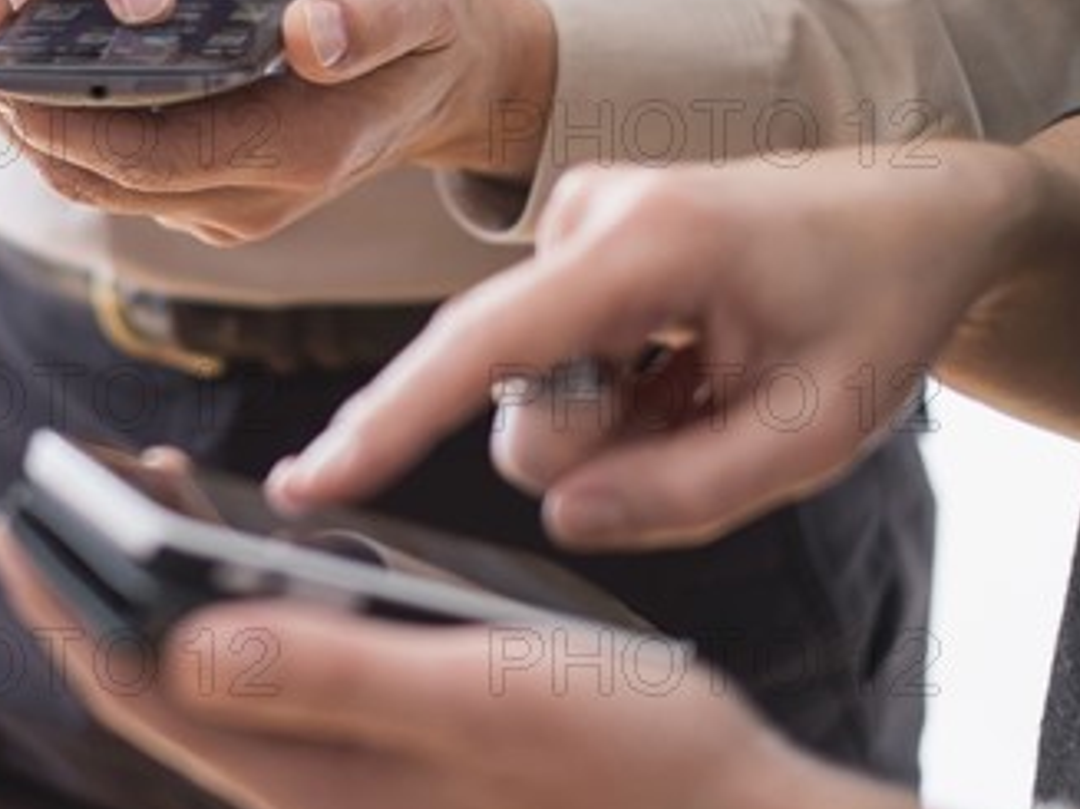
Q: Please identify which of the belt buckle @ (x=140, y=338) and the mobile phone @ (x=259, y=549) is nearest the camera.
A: The mobile phone sits closer.
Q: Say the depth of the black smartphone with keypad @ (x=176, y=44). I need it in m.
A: The depth is 0.699 metres.
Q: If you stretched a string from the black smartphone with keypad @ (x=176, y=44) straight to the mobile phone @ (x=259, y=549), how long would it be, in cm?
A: roughly 20.8 centimetres
